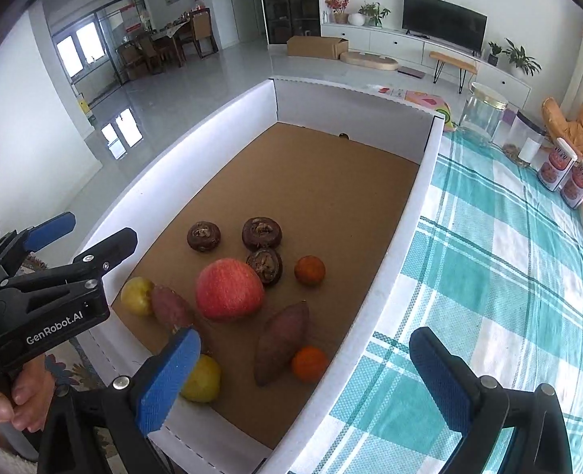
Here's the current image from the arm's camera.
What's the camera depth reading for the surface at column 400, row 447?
15.8 cm.
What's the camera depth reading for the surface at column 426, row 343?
8.2 cm.
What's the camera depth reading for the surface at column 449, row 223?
29.5 cm.
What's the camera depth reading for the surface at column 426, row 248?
27.8 cm.
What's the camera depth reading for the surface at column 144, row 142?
168.5 cm.
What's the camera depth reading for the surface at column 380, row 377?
20.5 cm.
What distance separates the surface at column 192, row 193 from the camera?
34.8 cm.
